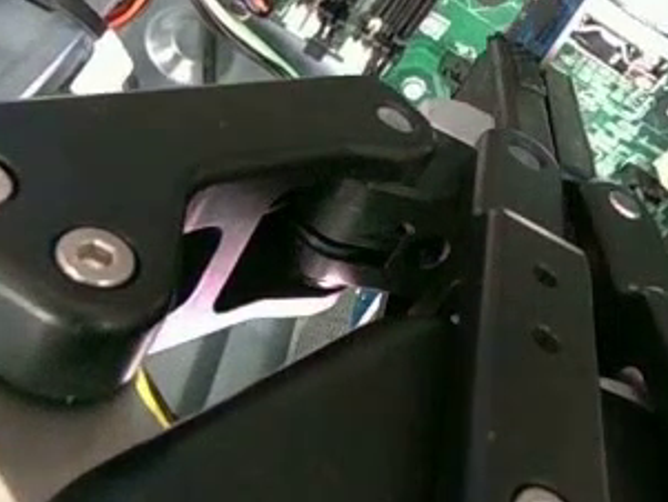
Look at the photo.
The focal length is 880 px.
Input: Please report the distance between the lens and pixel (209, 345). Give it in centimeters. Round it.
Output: 33 cm.
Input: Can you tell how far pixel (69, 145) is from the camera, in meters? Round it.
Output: The depth is 0.09 m.
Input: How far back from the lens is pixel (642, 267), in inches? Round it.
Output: 4 in or so.
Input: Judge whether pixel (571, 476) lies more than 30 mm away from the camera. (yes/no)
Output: Yes
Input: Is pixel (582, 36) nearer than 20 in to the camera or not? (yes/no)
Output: Yes
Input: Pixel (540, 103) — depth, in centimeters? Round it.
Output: 15 cm.
